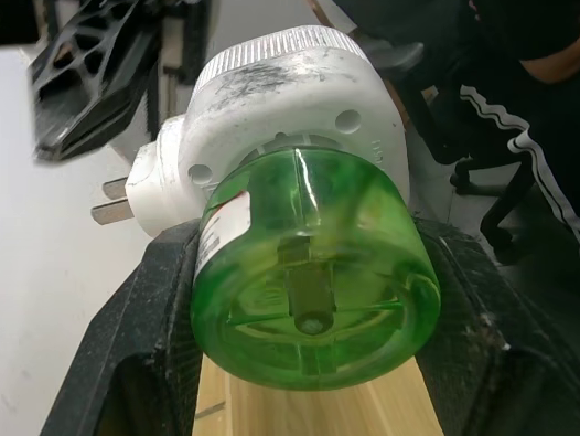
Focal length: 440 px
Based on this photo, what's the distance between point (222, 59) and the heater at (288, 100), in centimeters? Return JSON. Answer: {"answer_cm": 2.9}
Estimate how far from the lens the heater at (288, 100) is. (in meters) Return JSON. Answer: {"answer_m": 0.083}
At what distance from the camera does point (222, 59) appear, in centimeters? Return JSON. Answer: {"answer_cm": 10.1}
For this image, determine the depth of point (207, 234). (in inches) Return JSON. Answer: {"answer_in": 3.0}
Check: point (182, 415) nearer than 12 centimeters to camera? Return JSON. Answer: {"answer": true}
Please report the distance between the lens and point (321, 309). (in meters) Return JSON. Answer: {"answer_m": 0.069}
